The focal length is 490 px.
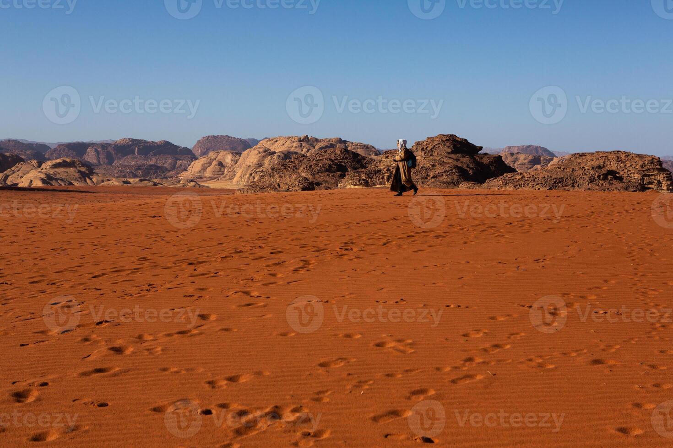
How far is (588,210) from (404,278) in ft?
33.9

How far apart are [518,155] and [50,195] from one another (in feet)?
212

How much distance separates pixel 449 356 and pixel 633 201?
1679 centimetres

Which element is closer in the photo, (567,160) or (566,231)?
(566,231)

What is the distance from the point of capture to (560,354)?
14.6ft

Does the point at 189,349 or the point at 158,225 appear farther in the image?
the point at 158,225

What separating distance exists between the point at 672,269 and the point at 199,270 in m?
7.56

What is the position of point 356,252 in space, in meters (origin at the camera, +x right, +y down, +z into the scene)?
(0.38, 0.55, 9.30)

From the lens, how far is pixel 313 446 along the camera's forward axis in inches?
121

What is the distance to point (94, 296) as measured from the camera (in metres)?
6.49

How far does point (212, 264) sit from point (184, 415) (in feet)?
17.1

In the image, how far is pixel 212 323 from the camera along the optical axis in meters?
5.39

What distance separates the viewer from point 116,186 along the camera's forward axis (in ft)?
152

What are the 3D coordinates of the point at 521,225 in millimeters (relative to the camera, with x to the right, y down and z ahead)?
(4650, 29, 12273)

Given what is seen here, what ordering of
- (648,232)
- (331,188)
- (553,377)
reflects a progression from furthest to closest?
(331,188)
(648,232)
(553,377)

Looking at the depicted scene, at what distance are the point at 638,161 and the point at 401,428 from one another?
26.3 metres

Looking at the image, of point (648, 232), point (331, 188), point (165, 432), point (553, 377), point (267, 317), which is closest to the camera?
point (165, 432)

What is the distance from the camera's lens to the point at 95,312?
5.79 meters

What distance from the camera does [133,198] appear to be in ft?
114

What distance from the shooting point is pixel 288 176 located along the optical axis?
28.6 metres

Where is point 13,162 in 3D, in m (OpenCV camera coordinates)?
(-41.55, -7.98, 62.72)

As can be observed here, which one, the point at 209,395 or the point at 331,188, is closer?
the point at 209,395

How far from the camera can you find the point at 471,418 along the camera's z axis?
3.38m
